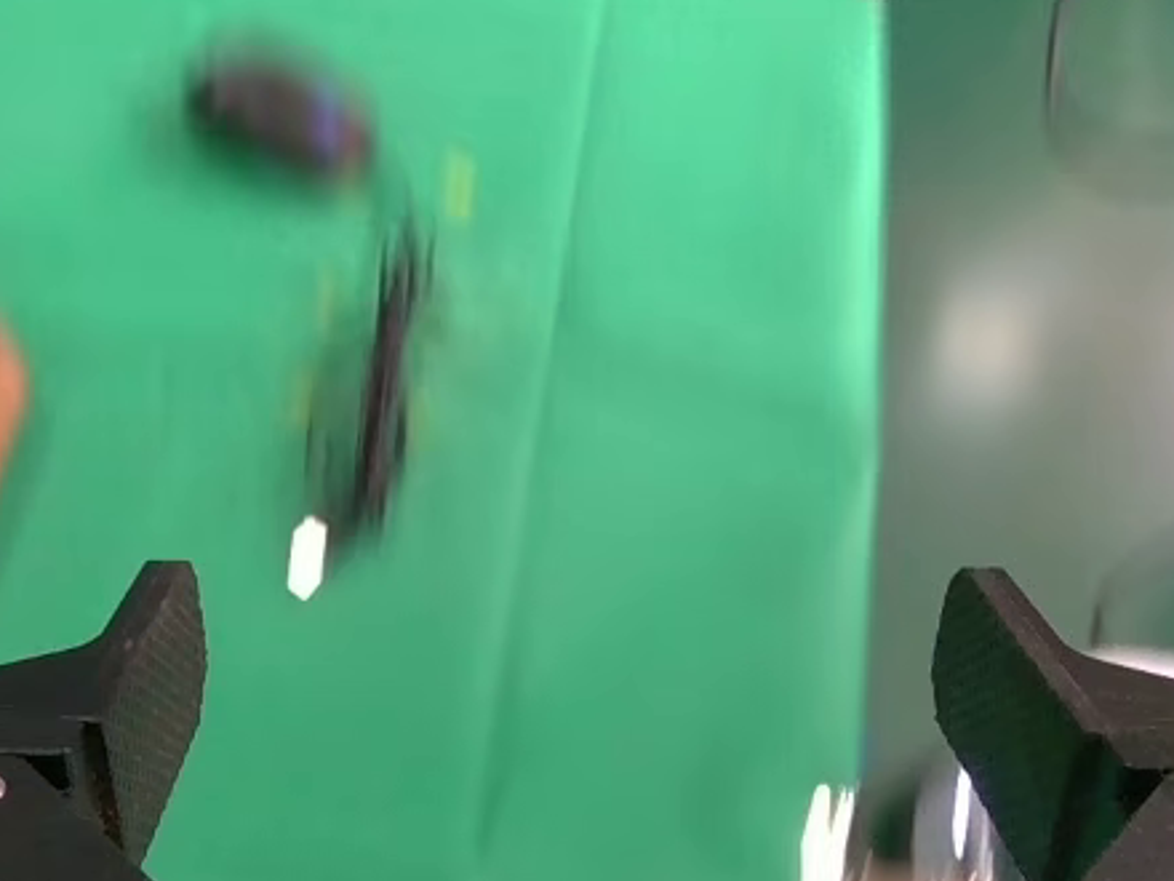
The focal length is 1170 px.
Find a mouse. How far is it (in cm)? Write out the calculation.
Pixel: (289, 116)
Opposite edges: (196, 80), (373, 148)
Size in pixels = √((373 - 196)² + (148 - 80)²) = 190 px
Actual size ≈ 9.7 cm
Distance from the camera = focal length · actual size / size in pixels = 1170 · 9.7 / 190 = 59.7 cm
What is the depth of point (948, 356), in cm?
88.5
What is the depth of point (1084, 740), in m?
0.118
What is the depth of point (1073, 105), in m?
1.045
